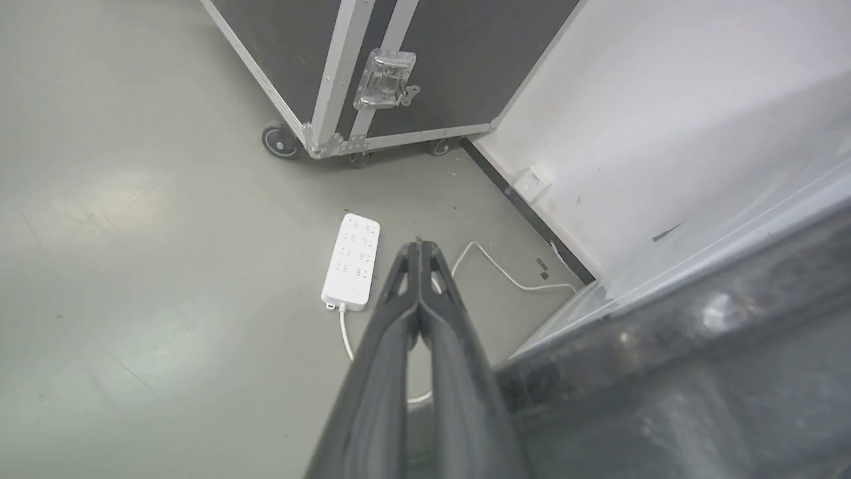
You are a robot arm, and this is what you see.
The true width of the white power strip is 99 mm.
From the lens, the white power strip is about 705 mm away.
